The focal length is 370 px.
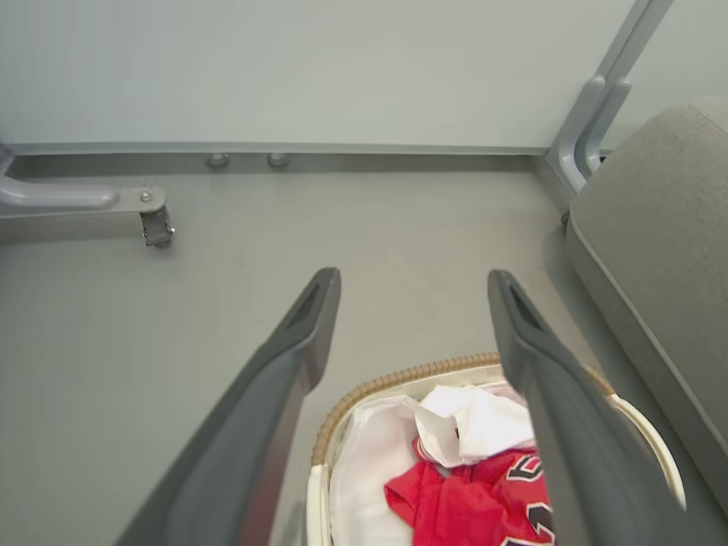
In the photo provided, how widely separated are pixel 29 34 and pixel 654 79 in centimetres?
98.9

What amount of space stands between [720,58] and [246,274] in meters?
0.96

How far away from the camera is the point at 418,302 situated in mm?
537

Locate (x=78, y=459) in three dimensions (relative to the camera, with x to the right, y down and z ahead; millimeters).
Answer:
(-261, 171, 360)

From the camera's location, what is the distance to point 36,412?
1.225ft

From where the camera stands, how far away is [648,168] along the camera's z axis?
1.351ft

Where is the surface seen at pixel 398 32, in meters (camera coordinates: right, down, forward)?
(0.050, -0.348, 0.518)

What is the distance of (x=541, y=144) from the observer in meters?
0.73

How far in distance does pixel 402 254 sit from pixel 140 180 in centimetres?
39.3

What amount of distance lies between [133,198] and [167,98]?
0.523 ft

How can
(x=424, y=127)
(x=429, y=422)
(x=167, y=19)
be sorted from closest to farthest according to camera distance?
(x=429, y=422)
(x=167, y=19)
(x=424, y=127)

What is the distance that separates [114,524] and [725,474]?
1.979ft

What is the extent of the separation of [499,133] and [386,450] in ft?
1.98

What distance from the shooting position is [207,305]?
1.519 feet

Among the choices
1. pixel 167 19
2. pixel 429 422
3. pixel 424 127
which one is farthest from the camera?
pixel 424 127

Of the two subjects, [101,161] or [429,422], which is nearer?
[429,422]

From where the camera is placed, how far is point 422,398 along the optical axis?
341 mm

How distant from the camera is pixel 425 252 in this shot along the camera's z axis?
594 mm

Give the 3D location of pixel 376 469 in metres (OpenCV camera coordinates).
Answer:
(0.012, 0.177, 0.338)

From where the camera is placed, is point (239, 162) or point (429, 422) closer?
point (429, 422)

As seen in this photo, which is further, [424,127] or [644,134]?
[424,127]

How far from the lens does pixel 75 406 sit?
38.2cm

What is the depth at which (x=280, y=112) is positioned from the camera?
58.8cm
